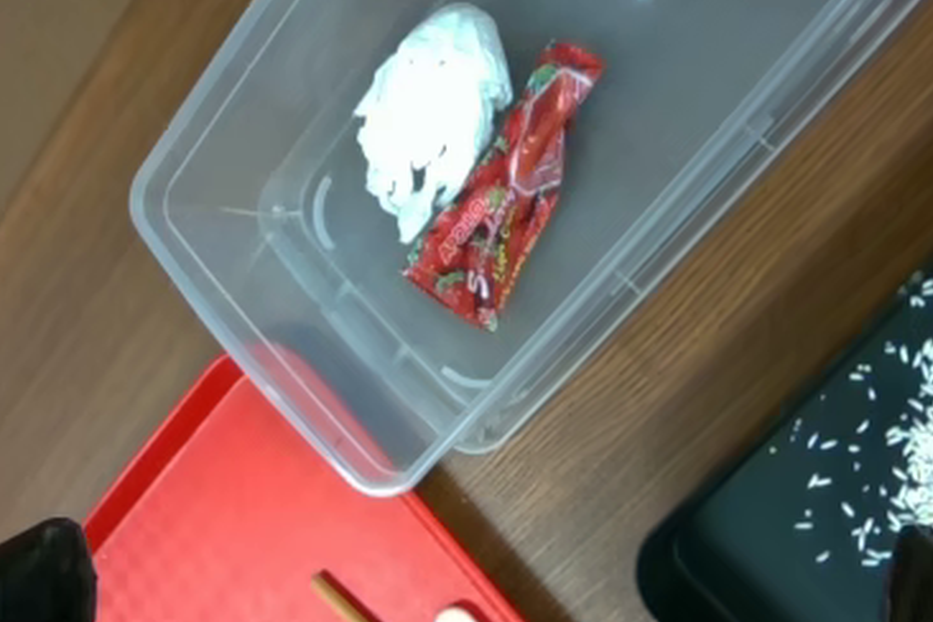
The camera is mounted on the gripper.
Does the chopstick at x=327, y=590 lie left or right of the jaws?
Left.

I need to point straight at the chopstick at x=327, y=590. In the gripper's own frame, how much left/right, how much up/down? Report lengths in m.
Left by 0.085 m / down by 0.264 m.

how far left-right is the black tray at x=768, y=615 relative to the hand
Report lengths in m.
Right by 0.120 m.

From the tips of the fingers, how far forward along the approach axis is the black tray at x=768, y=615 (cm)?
18.8 cm.

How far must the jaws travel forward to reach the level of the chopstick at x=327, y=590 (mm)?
248 mm.

